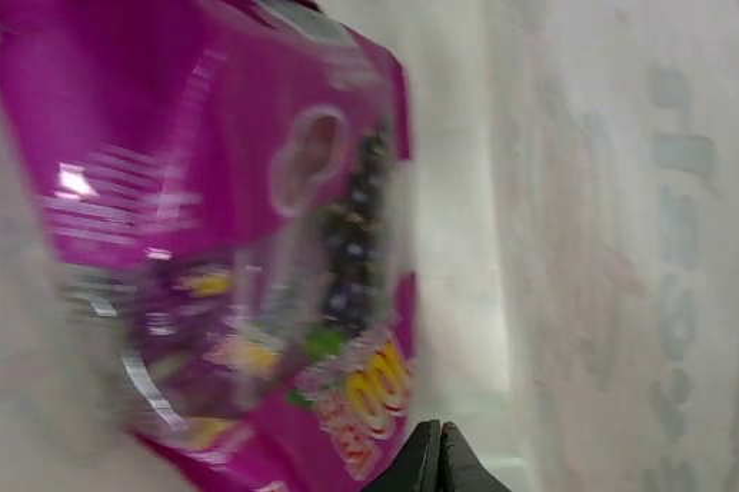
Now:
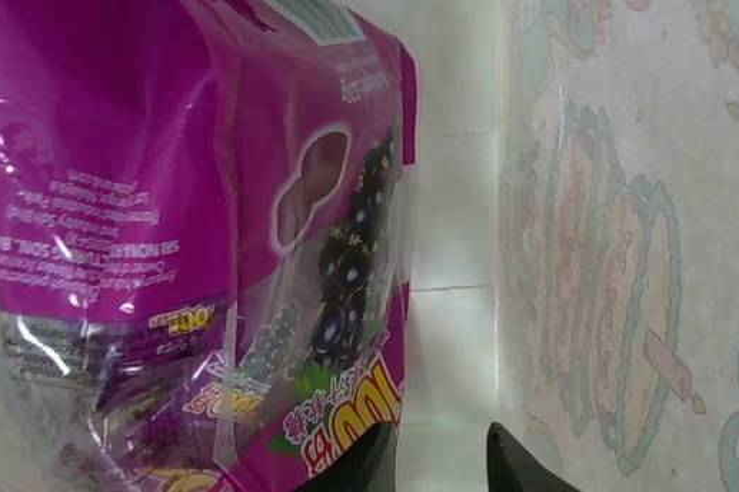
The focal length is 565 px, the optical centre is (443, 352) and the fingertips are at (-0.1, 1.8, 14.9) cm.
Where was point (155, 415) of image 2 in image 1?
[181, 361]
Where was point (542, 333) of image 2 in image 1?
[537, 302]
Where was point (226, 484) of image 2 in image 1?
[244, 424]
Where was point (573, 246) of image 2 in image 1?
[551, 208]
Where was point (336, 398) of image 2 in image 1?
[347, 365]
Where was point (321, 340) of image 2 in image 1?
[328, 307]
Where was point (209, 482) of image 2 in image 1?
[229, 422]
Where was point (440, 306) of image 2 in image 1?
[448, 296]
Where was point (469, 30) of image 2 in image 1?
[453, 39]
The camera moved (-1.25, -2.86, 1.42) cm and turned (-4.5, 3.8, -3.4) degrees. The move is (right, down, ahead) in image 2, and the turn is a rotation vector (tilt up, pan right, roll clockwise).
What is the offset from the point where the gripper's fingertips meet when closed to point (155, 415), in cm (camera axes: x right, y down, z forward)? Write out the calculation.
In image 1: (181, 361)
Lens distortion: small
With the camera's turn undone = (181, 361) rotated by (4.5, -3.8, 3.4) degrees = (134, 299)
Shift in y = 299 - 415 = -116 px
Pixels from centre = 299 - 352 = -53 px
Depth = (focal length · move down - pixels from centre · move ahead) / shift = (565 · (-2.86) - (-53) · 1.42) / (-116) = (-1615.9 - (-75.26)) / (-116) = -1540.64 / (-116) = 13.3 cm
Right of the camera = (x - centre x) · depth / focal length = (155 - 443) · 13.3 / 565 = -6.8 cm
Down from the camera = (y - centre y) · depth / focal length = (415 - 352) · 13.3 / 565 = 1.5 cm
From the fingertips = (right, down, depth) - fingertips = (-6.8, 1.5, 13.3) - (-0.1, 1.8, 14.9) = (-6.7, -0.3, -1.6) cm
Is that point where the fingertips would close? no
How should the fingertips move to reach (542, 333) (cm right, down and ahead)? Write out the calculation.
In image 1: (537, 302)
Lens distortion: small
With the camera's turn undone = (537, 302) rotated by (4.5, -3.8, 3.4) degrees = (504, 262)
Shift in y = 262 - 333 = -71 px
Pixels from centre = 262 - 352 = -90 px
Depth = (focal length · move down - pixels from centre · move ahead) / shift = (565 · (-2.86) - (-90) · 1.42) / (-71) = (-1615.9 - (-127.8)) / (-71) = -1488.1 / (-71) = 21.0 cm
Right of the camera = (x - centre x) · depth / focal length = (542 - 443) · 21.0 / 565 = 3.7 cm
Down from the camera = (y - centre y) · depth / focal length = (333 - 352) · 21.0 / 565 = -0.7 cm
From the fingertips = (right, down, depth) - fingertips = (3.7, -0.7, 21.0) - (-0.1, 1.8, 14.9) = (3.8, -2.5, 6.1) cm
Is that point where the fingertips would close? no
